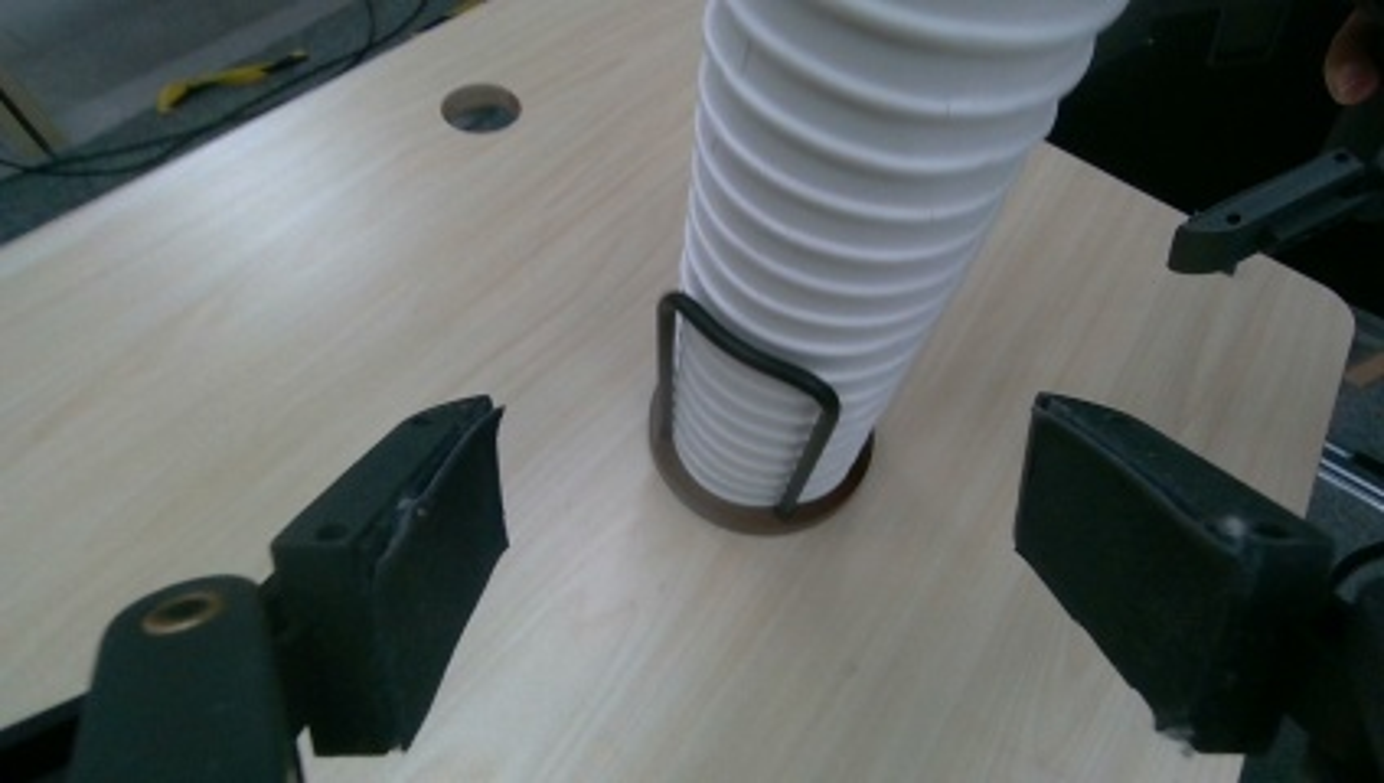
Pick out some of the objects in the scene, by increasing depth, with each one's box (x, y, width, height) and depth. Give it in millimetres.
- white ribbed cup stack: [672, 0, 451, 506]; 154 mm
- black wire cup holder: [650, 290, 225, 245]; 312 mm

